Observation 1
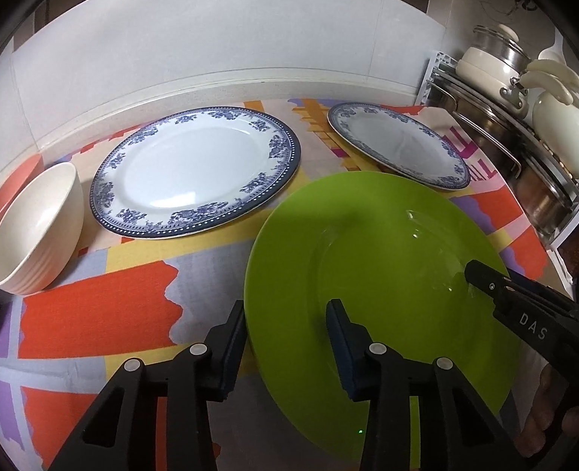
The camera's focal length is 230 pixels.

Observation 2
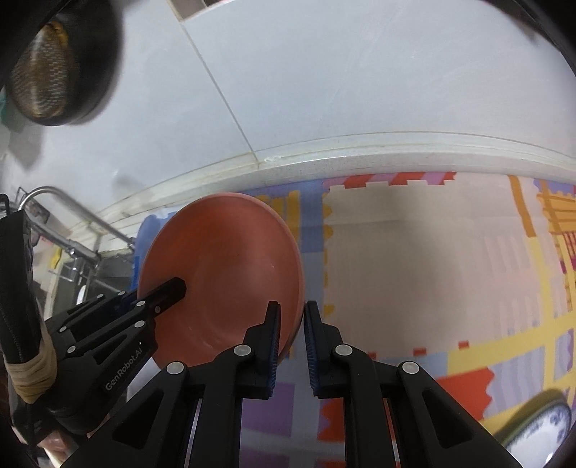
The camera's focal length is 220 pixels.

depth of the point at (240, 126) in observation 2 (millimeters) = 214
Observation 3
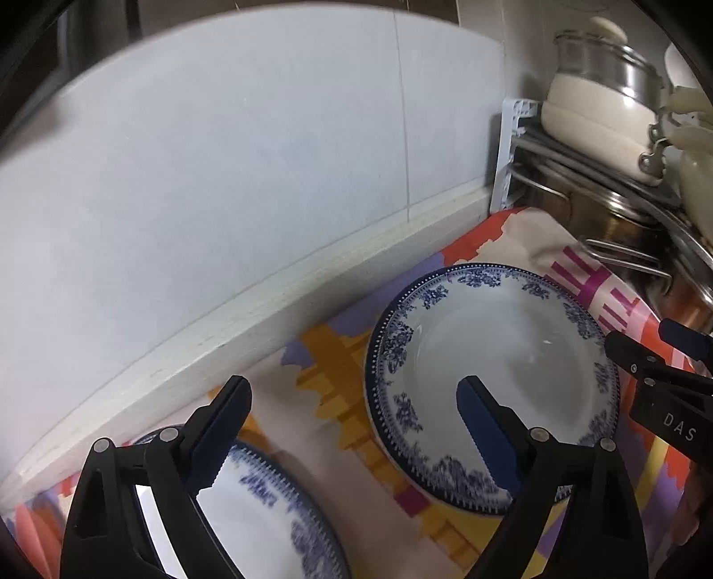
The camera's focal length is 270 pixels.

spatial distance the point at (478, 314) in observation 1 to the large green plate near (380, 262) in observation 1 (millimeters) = 92
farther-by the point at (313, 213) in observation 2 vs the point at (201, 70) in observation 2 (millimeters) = 105
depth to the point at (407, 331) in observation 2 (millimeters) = 174
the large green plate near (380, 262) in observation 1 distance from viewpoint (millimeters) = 149
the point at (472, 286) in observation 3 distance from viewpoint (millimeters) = 231
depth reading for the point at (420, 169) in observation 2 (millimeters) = 227
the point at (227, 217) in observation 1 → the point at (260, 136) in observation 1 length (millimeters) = 122
